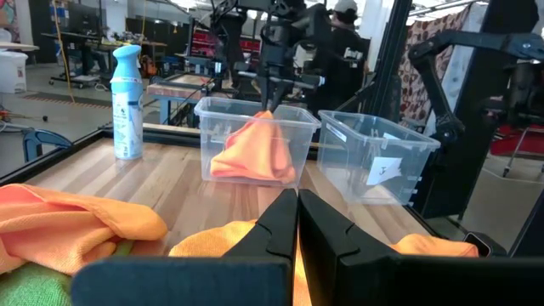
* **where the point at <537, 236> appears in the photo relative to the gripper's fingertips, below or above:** Below.
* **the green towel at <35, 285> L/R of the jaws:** Left.
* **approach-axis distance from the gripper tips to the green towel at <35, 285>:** 10 cm.
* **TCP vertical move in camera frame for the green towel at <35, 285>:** Down.
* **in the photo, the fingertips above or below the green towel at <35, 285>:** Above.
